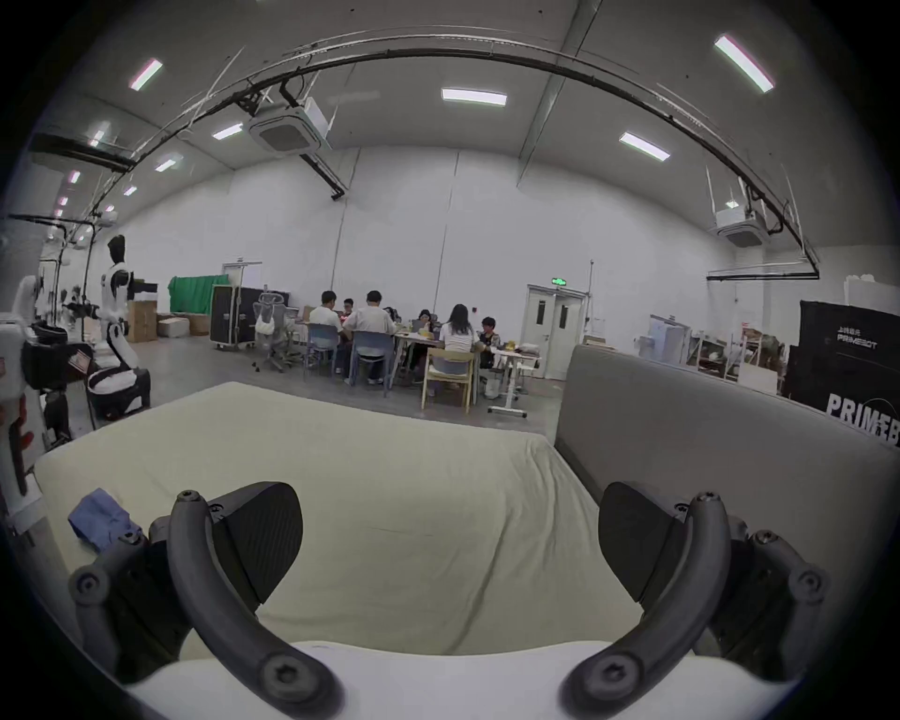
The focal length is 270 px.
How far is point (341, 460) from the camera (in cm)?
86.1
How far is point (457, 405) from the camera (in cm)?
339.3
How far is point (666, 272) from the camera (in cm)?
571.6
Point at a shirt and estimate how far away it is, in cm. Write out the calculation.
Pixel: (370, 318)
Endpoints: (348, 316), (393, 321)
Size in pixels = √((393 - 348)² + (321 - 316)²) = 45 px
Physical size ≈ 56.2 cm
Depth = focal length × physical size / size in pixels = 270 × 56.2 / 45 = 337.2 cm
